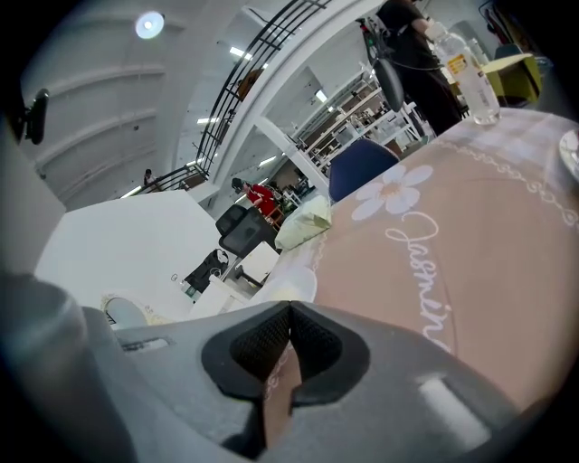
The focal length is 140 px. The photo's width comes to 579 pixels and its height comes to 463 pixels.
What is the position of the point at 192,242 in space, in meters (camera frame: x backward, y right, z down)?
(-1.442, -1.186, 0.135)

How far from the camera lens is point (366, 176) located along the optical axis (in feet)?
1.997

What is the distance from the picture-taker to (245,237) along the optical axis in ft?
4.055

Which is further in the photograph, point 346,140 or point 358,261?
point 346,140

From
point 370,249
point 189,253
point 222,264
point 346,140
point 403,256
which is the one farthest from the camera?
point 346,140

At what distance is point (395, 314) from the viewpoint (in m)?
0.086

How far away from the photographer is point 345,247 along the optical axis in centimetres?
20.9

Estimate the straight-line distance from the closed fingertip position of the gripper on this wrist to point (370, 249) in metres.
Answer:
0.129

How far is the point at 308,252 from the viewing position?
11.34 inches

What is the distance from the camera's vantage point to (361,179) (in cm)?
63.0

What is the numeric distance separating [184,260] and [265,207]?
1.172 meters

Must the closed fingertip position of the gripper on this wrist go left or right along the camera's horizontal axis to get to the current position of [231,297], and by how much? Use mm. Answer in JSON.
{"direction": "left", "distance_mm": 239}

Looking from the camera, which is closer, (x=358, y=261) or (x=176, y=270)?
(x=358, y=261)

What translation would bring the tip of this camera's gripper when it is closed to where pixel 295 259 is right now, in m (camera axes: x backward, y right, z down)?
(-0.207, 0.018, 0.011)

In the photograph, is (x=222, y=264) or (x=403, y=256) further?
(x=222, y=264)

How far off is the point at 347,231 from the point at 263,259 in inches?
41.46

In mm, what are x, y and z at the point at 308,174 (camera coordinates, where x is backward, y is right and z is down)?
(-2532, 355, -1101)

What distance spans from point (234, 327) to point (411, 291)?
135mm

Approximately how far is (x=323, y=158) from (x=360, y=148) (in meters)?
2.311

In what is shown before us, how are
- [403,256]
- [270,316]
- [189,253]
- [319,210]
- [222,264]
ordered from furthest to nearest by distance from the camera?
[189,253], [222,264], [319,210], [403,256], [270,316]

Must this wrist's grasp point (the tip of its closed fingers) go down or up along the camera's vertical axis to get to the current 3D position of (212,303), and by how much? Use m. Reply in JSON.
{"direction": "down", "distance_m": 0.224}

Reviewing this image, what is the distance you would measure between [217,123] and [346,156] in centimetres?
362.5

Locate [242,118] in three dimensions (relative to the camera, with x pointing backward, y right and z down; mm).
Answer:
(-2179, -948, -2261)

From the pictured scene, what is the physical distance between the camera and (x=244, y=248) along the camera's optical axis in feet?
4.008

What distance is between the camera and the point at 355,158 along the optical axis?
643mm

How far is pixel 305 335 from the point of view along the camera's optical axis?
81 millimetres

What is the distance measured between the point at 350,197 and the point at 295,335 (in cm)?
32.5
